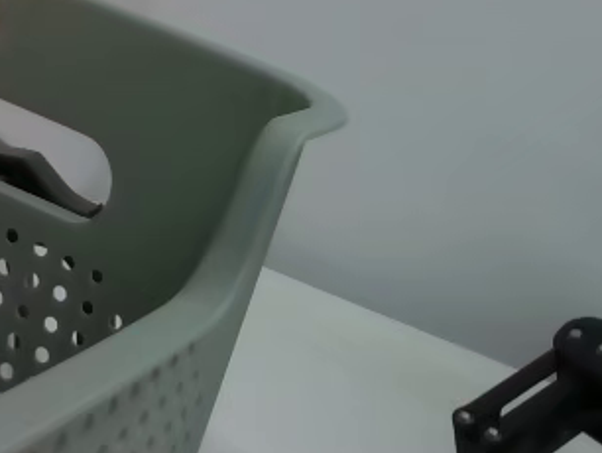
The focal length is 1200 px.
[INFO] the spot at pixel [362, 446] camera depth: 56.8 centimeters
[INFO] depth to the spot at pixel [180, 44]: 33.1 centimeters
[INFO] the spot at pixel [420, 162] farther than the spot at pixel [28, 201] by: 43.5 centimeters
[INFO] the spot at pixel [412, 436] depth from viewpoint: 59.5 centimeters
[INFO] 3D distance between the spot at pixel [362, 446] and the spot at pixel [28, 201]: 26.3 centimeters
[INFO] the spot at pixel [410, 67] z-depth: 78.1 centimeters
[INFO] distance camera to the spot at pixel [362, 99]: 79.2 centimeters
